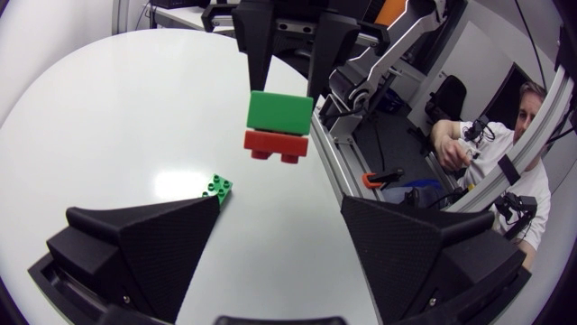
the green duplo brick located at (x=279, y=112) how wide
1.8 cm
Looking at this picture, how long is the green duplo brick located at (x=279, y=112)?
3.1 cm
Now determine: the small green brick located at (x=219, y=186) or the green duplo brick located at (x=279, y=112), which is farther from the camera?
The small green brick
